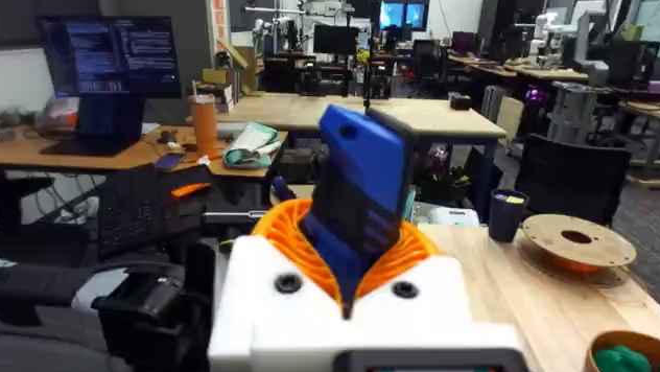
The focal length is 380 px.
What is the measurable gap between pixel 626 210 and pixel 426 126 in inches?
71.21

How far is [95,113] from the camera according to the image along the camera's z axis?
6.196ft

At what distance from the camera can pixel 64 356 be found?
38.1 cm

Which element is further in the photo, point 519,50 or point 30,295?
point 519,50

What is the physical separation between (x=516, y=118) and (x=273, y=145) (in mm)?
3389

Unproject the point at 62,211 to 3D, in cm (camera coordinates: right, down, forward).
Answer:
(-192.1, 18.4, 276.2)

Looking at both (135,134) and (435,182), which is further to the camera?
(435,182)

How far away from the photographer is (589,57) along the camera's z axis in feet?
12.764

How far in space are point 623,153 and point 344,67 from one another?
12.476ft

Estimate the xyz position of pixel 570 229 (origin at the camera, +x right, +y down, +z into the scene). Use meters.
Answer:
(0.511, 0.092, 0.806)

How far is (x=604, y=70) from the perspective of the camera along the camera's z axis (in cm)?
342.4

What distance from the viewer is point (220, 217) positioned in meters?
0.289

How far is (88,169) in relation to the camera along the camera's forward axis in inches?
61.08

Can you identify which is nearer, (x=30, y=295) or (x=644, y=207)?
(x=30, y=295)

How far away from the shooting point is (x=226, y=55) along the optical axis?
3.343m

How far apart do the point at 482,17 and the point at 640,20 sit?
2263 millimetres

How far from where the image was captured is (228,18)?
3.772m
